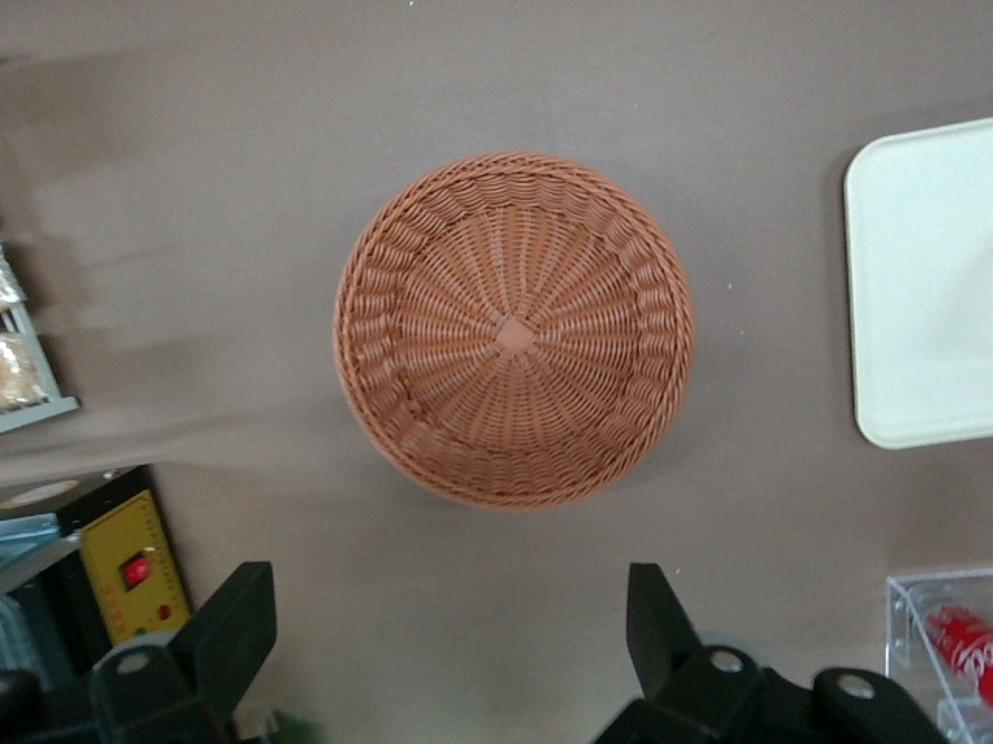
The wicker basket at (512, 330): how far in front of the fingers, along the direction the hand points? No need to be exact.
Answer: Approx. 38 cm.
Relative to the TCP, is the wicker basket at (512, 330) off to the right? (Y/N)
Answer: Y.
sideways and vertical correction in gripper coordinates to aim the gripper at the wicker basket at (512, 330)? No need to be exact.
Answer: 2 cm to the right / 3 cm up.
